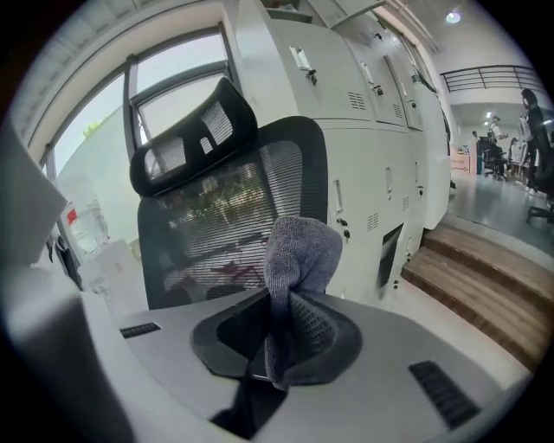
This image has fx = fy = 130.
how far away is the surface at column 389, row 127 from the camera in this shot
0.380 metres

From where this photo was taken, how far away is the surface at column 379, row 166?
0.409 metres

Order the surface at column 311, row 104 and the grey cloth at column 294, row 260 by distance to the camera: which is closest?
The grey cloth at column 294, row 260

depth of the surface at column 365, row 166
0.389 metres

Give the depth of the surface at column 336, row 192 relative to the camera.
0.381 metres

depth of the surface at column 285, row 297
0.095 metres

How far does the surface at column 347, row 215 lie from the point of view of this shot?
0.419 metres

